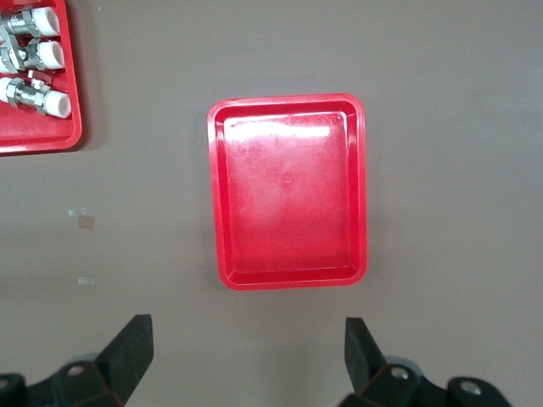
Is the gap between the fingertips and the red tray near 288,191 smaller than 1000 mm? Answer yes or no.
yes
